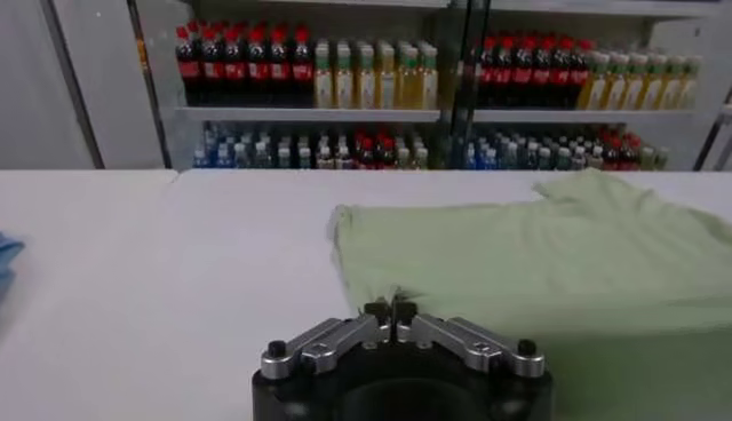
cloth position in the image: column 538, row 253
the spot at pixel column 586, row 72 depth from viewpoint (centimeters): 133.5
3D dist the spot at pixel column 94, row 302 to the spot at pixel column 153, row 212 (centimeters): 17.1
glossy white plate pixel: can't see any glossy white plate
